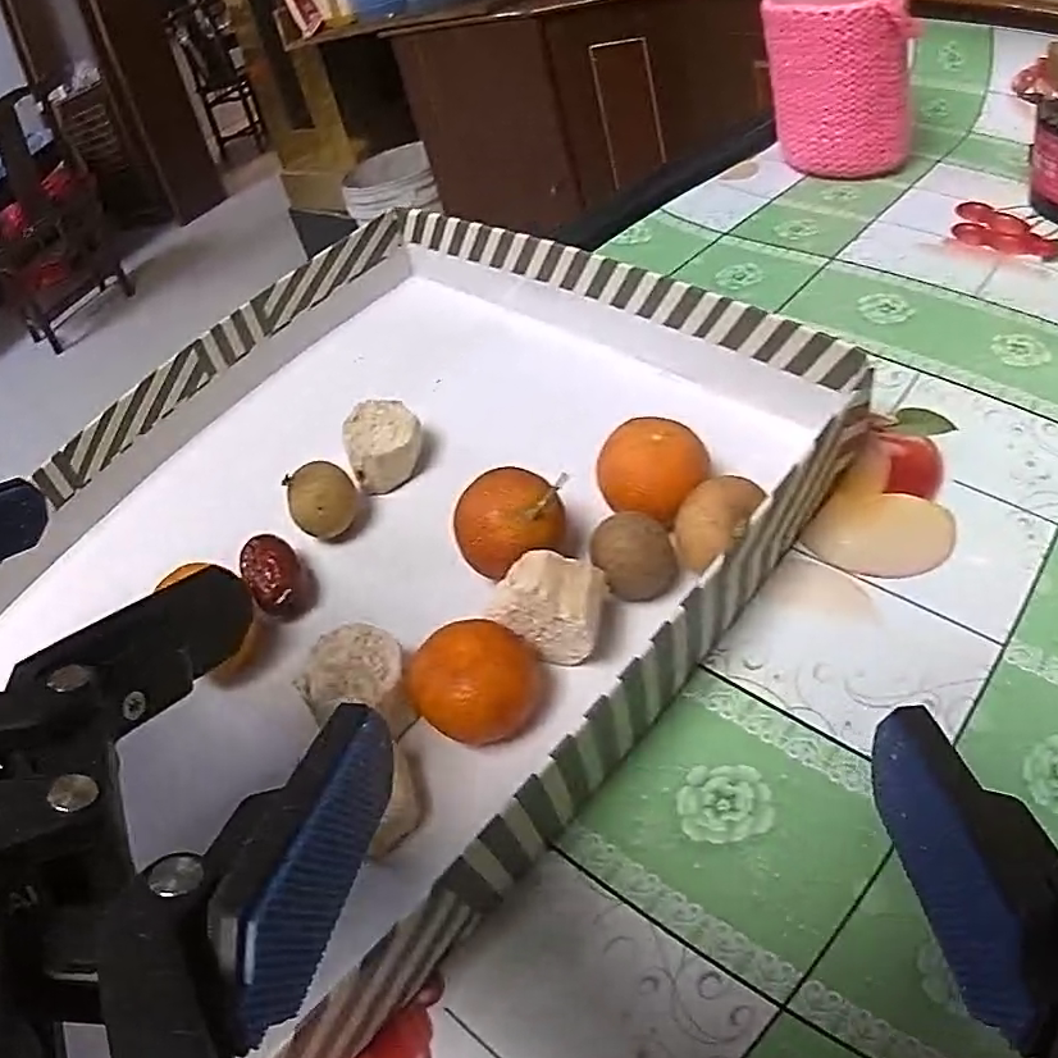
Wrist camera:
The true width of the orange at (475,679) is 0.031 metres.
